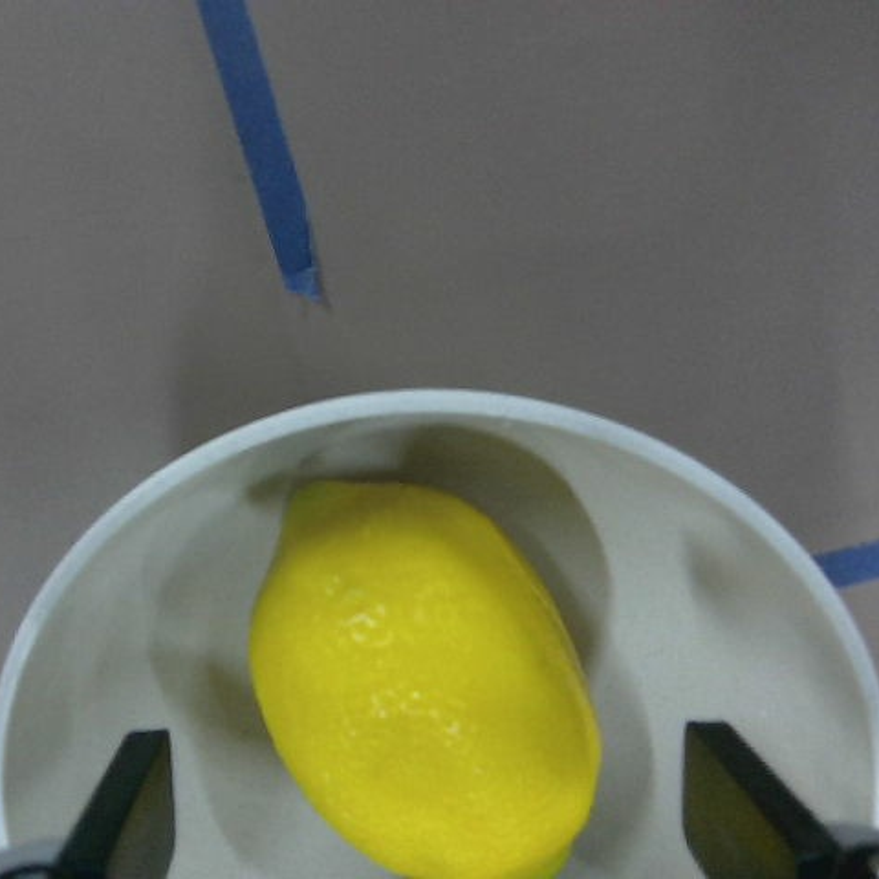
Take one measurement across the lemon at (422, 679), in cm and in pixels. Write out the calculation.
Physical size ≈ 6.4 cm
Endpoints: (251, 679), (585, 679)
Size in pixels = 585 - 251 = 334 px
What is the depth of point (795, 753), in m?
0.15
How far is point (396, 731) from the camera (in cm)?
14.9
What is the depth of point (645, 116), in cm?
17.8
